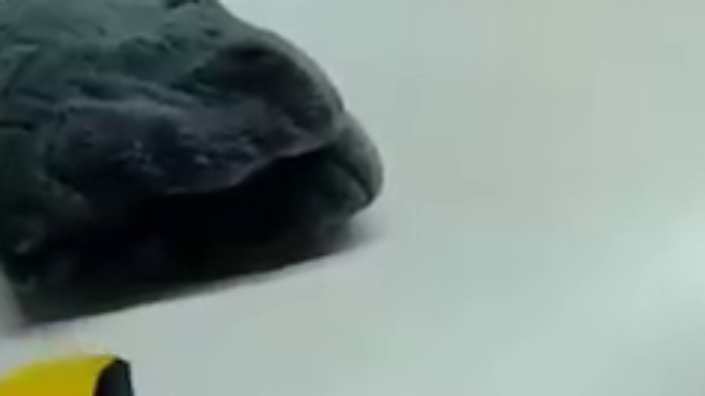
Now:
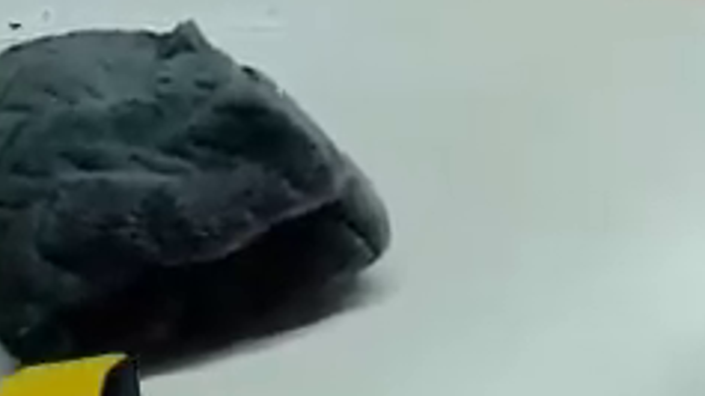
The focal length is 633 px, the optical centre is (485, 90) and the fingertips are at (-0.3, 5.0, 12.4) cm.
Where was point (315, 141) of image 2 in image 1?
[317, 82]
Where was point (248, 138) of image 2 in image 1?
[251, 78]
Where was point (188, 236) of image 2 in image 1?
[192, 164]
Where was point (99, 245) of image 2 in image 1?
[105, 168]
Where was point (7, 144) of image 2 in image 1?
[17, 72]
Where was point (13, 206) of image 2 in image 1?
[22, 126]
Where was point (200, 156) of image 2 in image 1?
[204, 91]
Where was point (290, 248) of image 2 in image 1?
[287, 187]
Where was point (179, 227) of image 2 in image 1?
[183, 155]
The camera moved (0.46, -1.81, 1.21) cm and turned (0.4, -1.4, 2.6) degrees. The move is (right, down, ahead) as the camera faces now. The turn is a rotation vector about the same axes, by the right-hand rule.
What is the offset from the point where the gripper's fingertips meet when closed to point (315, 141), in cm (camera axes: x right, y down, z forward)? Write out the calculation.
In image 1: (317, 82)
Lens distortion: small
With the camera's turn undone = (317, 82) rotated by (-0.4, 1.4, -2.6) degrees = (333, 94)
Disparity in y = 94 - 141 = -47 px
Pixels from centre = 94 - 90 = 4 px
Depth = (focal length * move down - pixels from centre * move ahead) / disparity = (633 * (-1.81) - 4 * 1.21) / (-47) = (-1145.73 - 4.84) / (-47) = -1150.57 / (-47) = 24.5 cm
Right of the camera: about -6.8 cm
Down from the camera: about 2.0 cm
Offset = (right, down, depth) - fingertips = (-6.8, 2.0, 24.5) - (-0.3, 5.0, 12.4) = (-6.5, -3.0, 12.1) cm
Between the fingers? no
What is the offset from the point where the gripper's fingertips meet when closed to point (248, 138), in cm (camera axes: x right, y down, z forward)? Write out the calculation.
In image 1: (251, 78)
Lens distortion: too large to triangulate
Depth: about 23.4 cm
Right of the camera: about -9.3 cm
Down from the camera: about 1.9 cm
Offset = (right, down, depth) - fingertips = (-9.3, 1.9, 23.4) - (-0.3, 5.0, 12.4) = (-9.0, -3.1, 11.0) cm
Between the fingers? no
